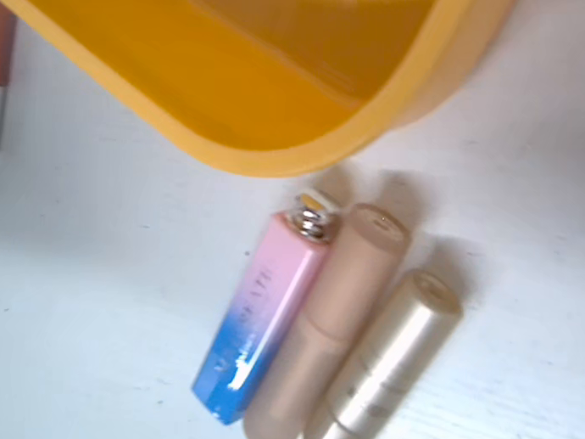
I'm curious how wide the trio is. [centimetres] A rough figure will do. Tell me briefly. The physical width of the trio comes out to 6 centimetres.
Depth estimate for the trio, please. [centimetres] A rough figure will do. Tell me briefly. The range from the camera to the trio is 18 centimetres.
